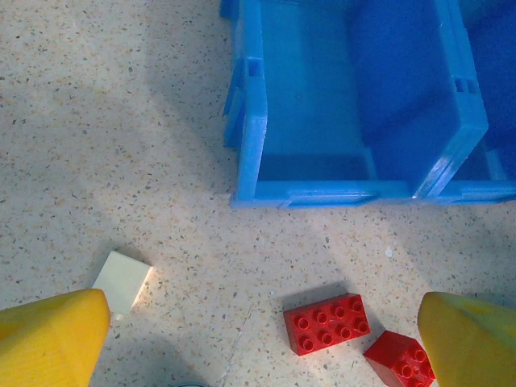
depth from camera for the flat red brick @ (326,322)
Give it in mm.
248 mm.
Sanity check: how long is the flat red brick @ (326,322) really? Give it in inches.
3 in.
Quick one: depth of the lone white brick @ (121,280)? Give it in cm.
23 cm.
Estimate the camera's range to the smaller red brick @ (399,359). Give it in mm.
235 mm.
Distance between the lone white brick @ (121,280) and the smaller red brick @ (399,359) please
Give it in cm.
22 cm.
